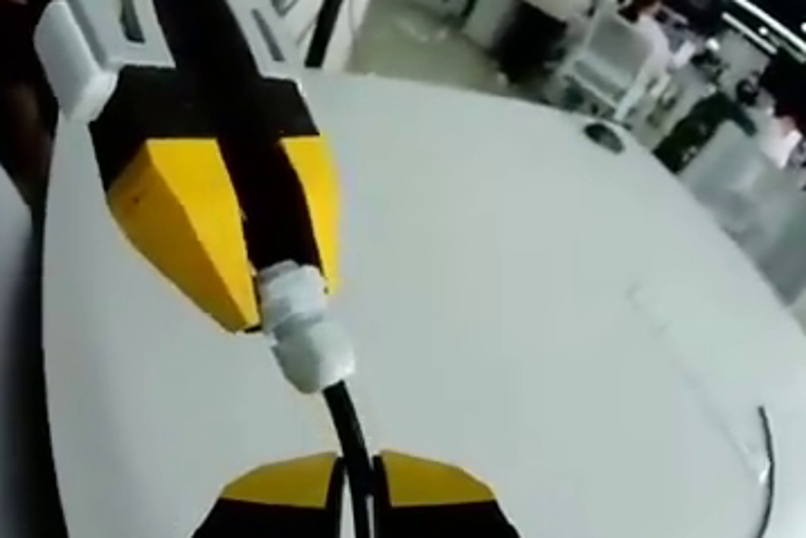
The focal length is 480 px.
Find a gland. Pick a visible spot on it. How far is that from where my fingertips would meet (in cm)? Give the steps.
Where the fingertips would meet: pixel (354, 440), depth ≈ 12.5 cm
Gland: pixel (302, 332), depth ≈ 10.5 cm
Ahead = object depth - fingertip depth = 10.5 - 12.5 = -2.0 cm
Right of the fingertips ≈ -1.2 cm
Down from the fingertips ≈ -3.7 cm
Straight-line distance = √(ahead² + right² + down²) = √((-2.0)² + (-1.2)² + (-3.7)²) = 4.4 cm
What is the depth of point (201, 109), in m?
0.108
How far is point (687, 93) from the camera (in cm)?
346.5
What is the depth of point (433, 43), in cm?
348.7
